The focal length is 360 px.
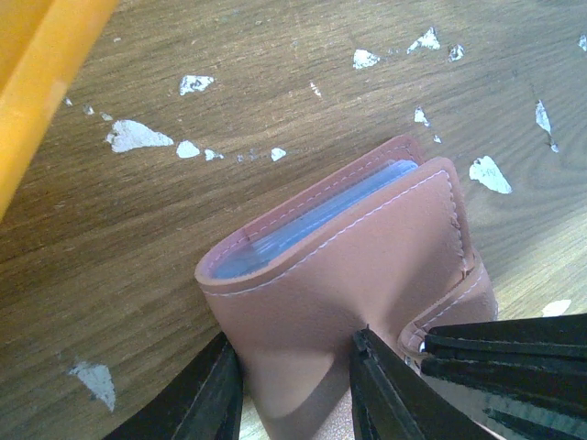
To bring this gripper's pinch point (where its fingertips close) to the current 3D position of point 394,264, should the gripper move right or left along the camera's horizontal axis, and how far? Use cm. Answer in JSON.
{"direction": "right", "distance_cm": 2.6}

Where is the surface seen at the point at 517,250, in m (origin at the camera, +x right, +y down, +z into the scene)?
(0.087, 0.010, 0.137)

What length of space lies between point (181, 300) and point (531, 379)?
0.078 metres

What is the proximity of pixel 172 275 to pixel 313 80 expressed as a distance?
0.064 meters

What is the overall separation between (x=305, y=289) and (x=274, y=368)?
0.066ft

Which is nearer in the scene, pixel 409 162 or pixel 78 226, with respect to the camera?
pixel 78 226

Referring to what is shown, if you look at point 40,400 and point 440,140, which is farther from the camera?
point 440,140

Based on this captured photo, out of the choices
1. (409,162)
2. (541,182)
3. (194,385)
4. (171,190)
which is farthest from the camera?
(541,182)

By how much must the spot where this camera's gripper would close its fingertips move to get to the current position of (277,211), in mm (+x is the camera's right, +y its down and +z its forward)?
(-5, -38, 2)

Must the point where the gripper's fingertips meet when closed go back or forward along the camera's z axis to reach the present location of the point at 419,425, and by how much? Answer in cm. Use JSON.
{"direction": "back", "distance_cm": 4.4}

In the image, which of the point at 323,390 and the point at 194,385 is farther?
the point at 323,390

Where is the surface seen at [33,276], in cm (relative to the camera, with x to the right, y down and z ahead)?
(-5.7, 1.2, 7.8)

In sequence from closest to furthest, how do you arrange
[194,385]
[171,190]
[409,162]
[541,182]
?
[194,385]
[171,190]
[409,162]
[541,182]

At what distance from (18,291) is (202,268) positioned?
0.128 feet

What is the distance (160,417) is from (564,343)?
0.245ft

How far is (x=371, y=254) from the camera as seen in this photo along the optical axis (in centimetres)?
8.8

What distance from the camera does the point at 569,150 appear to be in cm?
14.3

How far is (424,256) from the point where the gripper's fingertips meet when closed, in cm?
4.3

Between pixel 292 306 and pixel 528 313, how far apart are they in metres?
0.116

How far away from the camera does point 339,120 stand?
0.337ft

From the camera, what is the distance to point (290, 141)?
0.098 metres

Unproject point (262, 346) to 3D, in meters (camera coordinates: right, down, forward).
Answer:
(-0.007, 0.028, 0.081)

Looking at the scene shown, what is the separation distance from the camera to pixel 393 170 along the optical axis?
105 mm

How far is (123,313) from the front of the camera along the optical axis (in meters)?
0.086

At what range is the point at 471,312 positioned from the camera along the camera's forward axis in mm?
106

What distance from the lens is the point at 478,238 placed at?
0.129m

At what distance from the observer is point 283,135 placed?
0.097 meters
